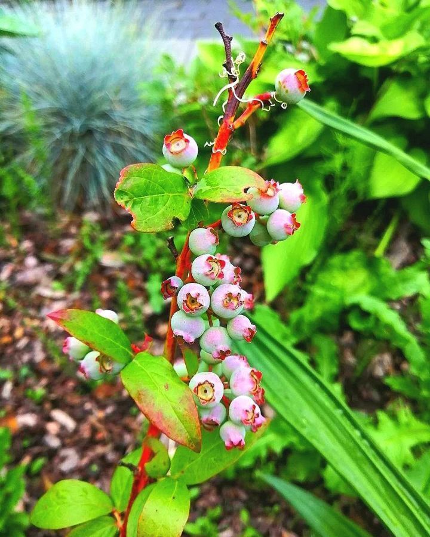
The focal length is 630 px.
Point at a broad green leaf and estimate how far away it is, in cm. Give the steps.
Pixel: (297, 244)
Edge pixels: (266, 299), (325, 193)
Size in the image = √((325 - 266)² + (299 - 193)²) = 121 px
Physical size ≈ 10.1 cm
Depth = focal length × physical size / size in the image = 630 × 10.1 / 121 = 52.6 cm
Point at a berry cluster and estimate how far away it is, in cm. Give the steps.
Pixel: (91, 357)
Edge pixels: (91, 378), (95, 309)
Size in the image = √((95 - 91)² + (378 - 309)²) = 69 px
Physical size ≈ 2.6 cm
Depth = focal length × physical size / size in the image = 630 × 2.6 / 69 = 23.7 cm
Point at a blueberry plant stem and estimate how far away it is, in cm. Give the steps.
Pixel: (184, 253)
Edge pixels: (123, 536), (278, 13)
Size in the image = √((278 - 123)² + (536 - 13)²) = 545 px
Physical size ≈ 18.7 cm
Depth = focal length × physical size / size in the image = 630 × 18.7 / 545 = 21.6 cm
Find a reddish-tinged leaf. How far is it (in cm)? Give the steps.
Pixel: (163, 398)
Edge pixels: (135, 357), (199, 449)
Size in the image = √((199 - 135)² + (449 - 357)²) = 112 px
Physical size ≈ 3.7 cm
Depth = focal length × physical size / size in the image = 630 × 3.7 / 112 = 20.8 cm
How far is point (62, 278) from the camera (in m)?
0.61
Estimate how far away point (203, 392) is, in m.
0.22
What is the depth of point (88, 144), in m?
0.73
